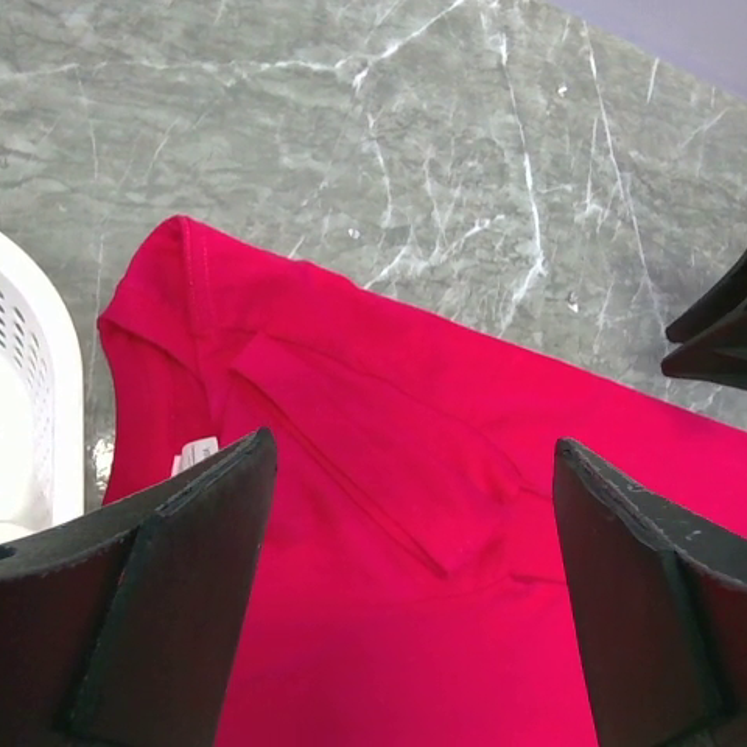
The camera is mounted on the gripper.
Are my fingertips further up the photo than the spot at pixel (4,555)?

Yes.

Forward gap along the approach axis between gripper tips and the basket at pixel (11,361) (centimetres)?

Approximately 9.7 centimetres.

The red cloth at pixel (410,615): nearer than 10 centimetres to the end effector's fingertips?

no

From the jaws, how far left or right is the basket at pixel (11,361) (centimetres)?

Approximately 18.9 centimetres to the left.

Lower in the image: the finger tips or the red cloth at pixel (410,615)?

In the image, the red cloth at pixel (410,615) appears lower than the finger tips.

